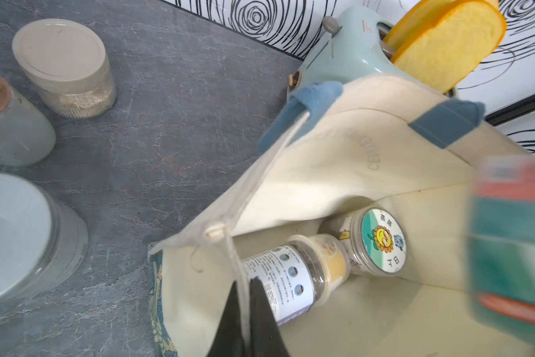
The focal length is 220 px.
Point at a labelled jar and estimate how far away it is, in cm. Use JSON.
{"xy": [368, 231], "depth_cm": 24.1}
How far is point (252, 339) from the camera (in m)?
0.065
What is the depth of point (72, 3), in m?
0.333
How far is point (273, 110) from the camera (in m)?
0.404
